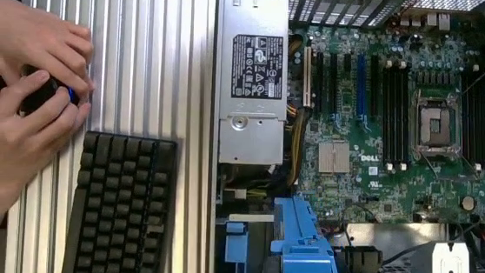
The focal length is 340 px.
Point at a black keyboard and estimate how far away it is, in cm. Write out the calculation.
Pixel: (113, 236)
Edge pixels: (68, 233), (160, 249)
Apparent size = √((160 − 68)² + (249 − 233)²) = 93 px
Physical size ≈ 12.0 cm
Depth = focal length × physical size ÷ apparent size = 340 × 12.0 ÷ 93 = 43.9 cm
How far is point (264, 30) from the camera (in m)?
0.34
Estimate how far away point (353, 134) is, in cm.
49.6
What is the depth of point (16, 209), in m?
0.47
